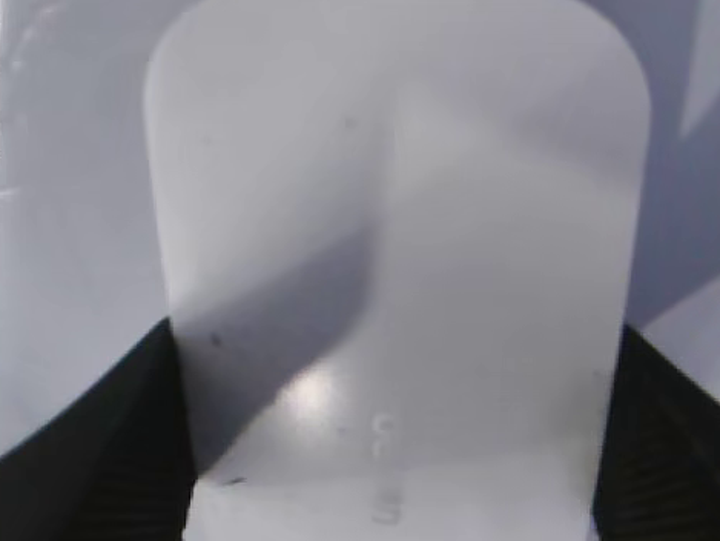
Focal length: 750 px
Input: depth check: the eraser at pixel <396, 217> vs point <57, 231>, which is farther
Output: point <57, 231>
Input: Let me know whether point <505, 348> is farther from the camera than 8 inches. (yes/no)
Output: no
Input: What's the camera's distance to point <266, 86>? Use inches.
Output: 3.8
Input: Measure how far the eraser at pixel <396, 217> and point <449, 423> are from each other. Use inches.
Output: 1.3
